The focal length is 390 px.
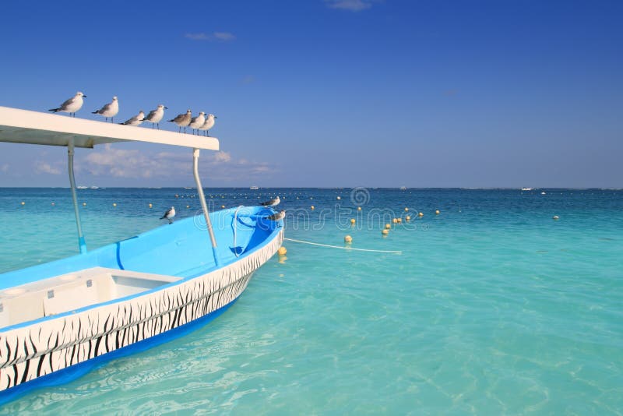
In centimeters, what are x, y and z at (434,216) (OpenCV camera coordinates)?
(1024, 68, 3272)

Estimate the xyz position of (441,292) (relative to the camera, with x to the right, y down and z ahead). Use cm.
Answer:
(304, 197, 920)

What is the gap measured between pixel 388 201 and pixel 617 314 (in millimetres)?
56473

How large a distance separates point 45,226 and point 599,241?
28878 millimetres

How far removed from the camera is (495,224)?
25.1m

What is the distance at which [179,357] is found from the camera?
5.71 m

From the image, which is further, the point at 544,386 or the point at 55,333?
the point at 544,386

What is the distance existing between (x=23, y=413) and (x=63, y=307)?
5.99ft

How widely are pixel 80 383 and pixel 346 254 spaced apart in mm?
10265

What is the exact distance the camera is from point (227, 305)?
24.3 feet

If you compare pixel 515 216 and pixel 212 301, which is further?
pixel 515 216

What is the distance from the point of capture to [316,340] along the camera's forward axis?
6422mm

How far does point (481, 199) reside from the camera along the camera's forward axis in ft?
240

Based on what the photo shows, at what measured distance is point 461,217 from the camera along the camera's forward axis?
30.6 metres

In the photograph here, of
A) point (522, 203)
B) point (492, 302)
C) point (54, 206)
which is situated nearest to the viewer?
point (492, 302)

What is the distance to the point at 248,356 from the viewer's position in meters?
5.88

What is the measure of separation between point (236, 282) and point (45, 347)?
3.39 metres

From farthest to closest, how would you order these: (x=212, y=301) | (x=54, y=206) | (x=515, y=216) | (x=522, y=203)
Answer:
(x=522, y=203) → (x=54, y=206) → (x=515, y=216) → (x=212, y=301)

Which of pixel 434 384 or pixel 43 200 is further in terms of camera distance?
pixel 43 200

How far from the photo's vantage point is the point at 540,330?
6789mm

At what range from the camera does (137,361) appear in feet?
18.0

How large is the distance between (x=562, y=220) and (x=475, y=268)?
70.5 feet

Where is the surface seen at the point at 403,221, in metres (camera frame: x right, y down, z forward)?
(6.37, 0.94, 27.20)
